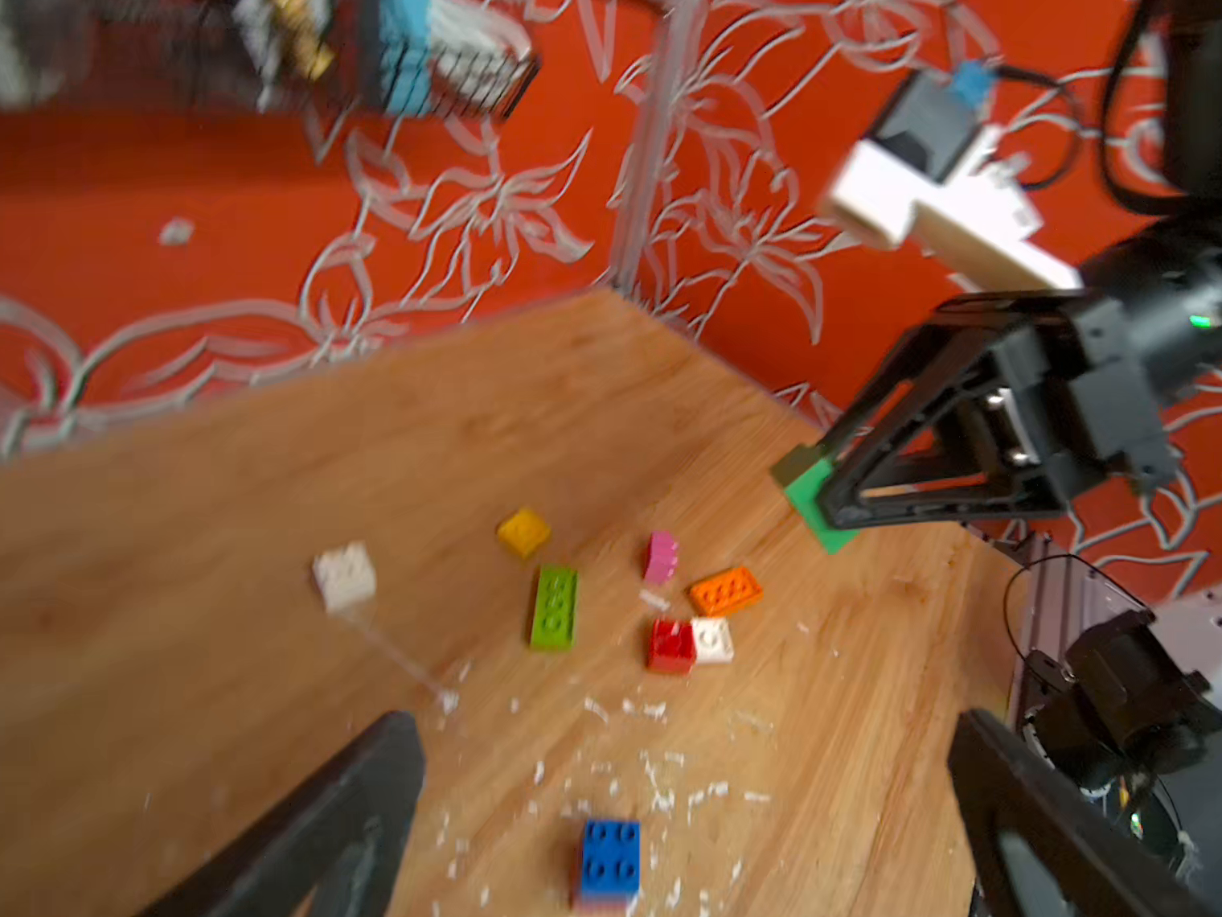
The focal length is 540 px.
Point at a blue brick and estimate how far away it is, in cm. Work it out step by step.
Pixel: (611, 856)
Endpoints: (580, 863), (640, 863)
Size in the image = 640 - 580 = 60 px
True size ≈ 3.3 cm
Depth = focal length × true size / size in the image = 540 × 3.3 / 60 = 29.7 cm
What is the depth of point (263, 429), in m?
0.495
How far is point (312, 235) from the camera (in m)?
0.530
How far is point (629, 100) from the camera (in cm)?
78.3
